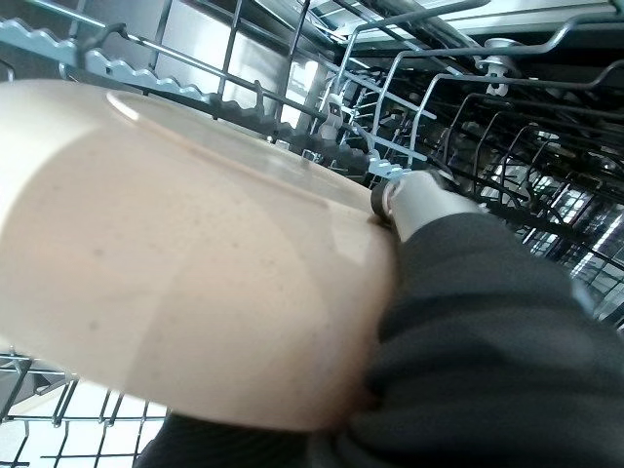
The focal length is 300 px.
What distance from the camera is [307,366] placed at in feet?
0.213

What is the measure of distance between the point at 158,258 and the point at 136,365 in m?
0.021

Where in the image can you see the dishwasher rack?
(468, 97)

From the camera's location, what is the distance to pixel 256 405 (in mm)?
62

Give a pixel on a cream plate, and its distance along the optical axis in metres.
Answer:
(194, 262), 0.063 metres

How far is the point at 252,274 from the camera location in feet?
0.214

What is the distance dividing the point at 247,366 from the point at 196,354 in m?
0.010

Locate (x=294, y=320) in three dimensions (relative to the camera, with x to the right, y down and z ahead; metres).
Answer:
(-0.002, 0.018, 0.065)

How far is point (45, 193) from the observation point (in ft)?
0.197

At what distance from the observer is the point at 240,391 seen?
61 millimetres

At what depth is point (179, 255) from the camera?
6.2 centimetres

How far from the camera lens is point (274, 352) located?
0.063 meters

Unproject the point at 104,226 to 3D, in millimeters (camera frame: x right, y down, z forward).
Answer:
(-41, -2, 61)

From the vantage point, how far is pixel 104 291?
58 mm

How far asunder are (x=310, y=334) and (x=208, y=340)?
2.1 centimetres

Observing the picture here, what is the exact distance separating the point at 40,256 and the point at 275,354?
49 millimetres
